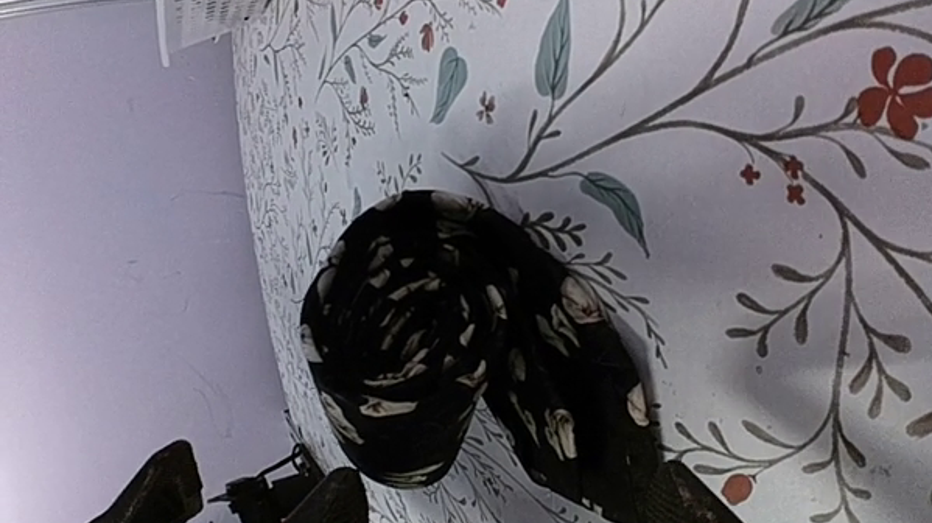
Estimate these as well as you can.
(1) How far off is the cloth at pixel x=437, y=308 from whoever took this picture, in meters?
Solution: 0.171 meters
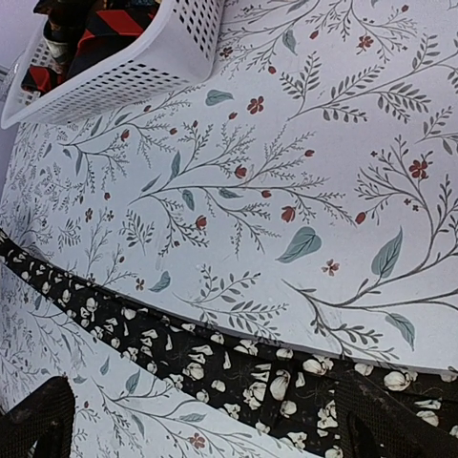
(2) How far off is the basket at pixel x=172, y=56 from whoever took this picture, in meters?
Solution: 0.240 meters
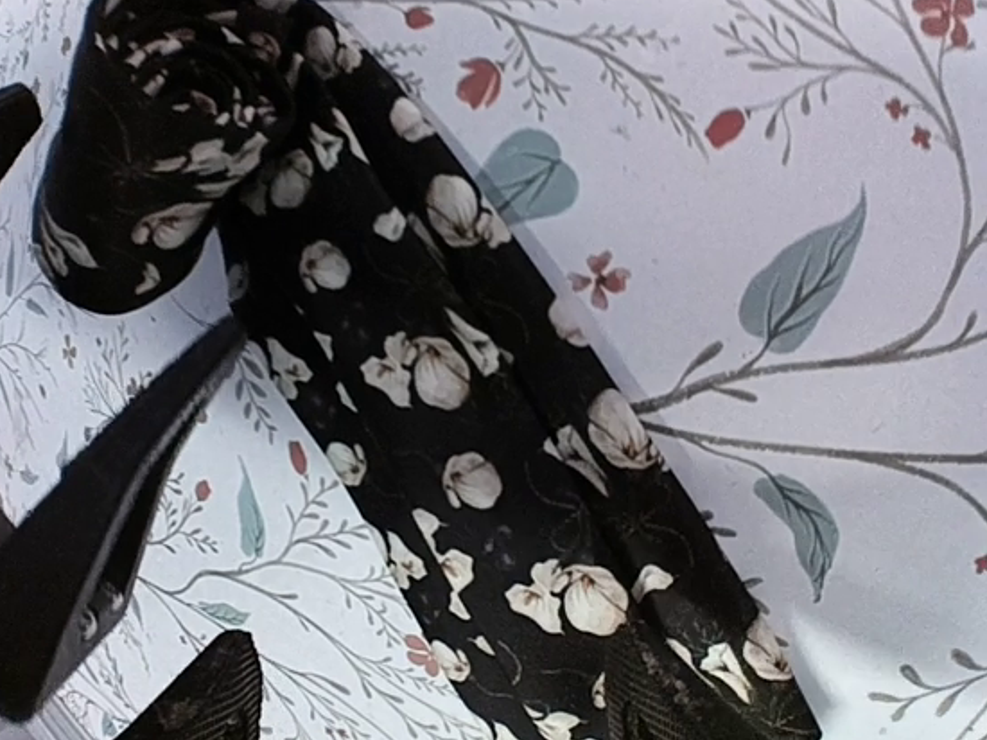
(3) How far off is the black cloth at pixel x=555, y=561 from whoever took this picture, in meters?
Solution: 0.113 meters
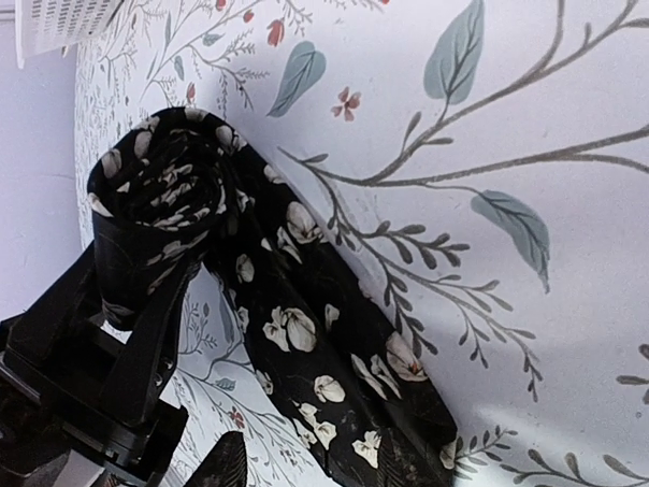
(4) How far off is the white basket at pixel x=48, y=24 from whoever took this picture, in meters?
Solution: 0.242 meters
